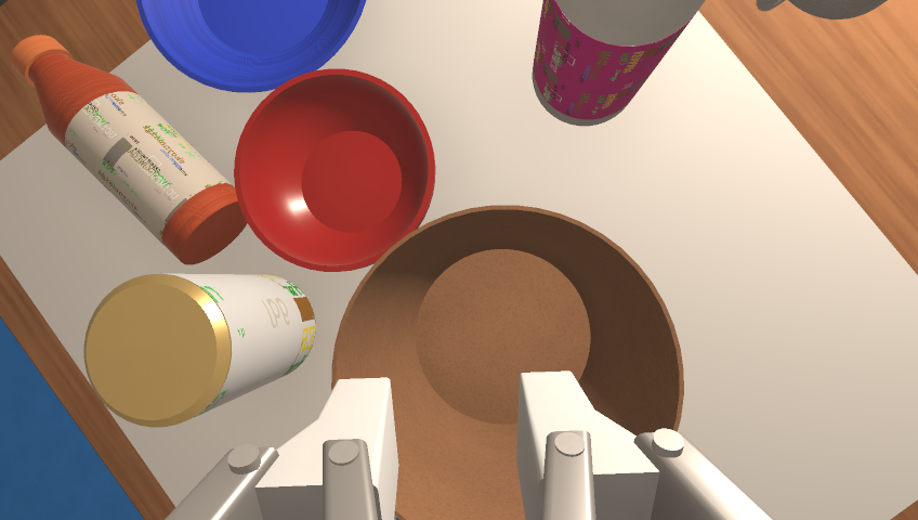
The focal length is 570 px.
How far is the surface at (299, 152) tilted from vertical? Roughly 53°
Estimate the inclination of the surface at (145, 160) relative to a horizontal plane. Roughly 18°
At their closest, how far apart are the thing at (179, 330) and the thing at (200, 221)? Roughly 21mm
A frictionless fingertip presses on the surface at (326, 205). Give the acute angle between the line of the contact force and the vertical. Roughly 0°
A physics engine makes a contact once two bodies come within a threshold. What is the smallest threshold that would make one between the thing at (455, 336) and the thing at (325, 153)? Roughly 19mm
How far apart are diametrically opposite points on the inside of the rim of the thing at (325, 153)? Roughly 108mm
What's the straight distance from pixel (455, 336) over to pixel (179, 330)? Roughly 161mm
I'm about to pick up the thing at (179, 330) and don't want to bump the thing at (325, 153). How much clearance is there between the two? Roughly 16mm
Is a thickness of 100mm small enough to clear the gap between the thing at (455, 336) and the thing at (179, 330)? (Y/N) N
